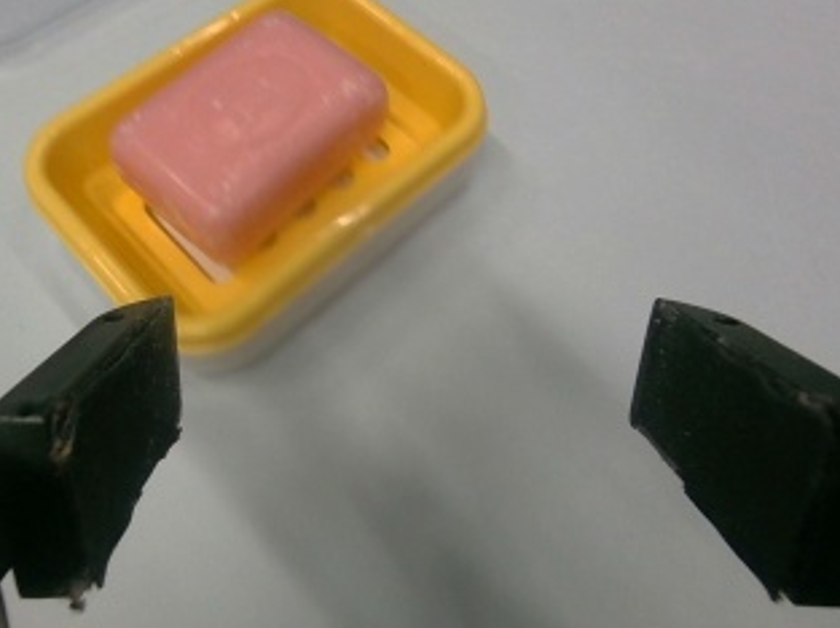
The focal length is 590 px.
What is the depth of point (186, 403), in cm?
18.1
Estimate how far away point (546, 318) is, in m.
0.194
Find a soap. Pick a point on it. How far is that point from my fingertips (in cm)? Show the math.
Where the fingertips would meet: at (394, 339), depth ≈ 11.2 cm
Soap: at (248, 124), depth ≈ 17.1 cm
Ahead = object depth − fingertip depth = 17.1 − 11.2 = 5.9 cm
Right of the fingertips ≈ -3.8 cm
Down from the fingertips ≈ -5.9 cm
Straight-line distance = √(ahead² + right² + down²) = √(5.9² + (-3.8)² + (-5.9)²) = 9.2 cm
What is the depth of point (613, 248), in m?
0.206
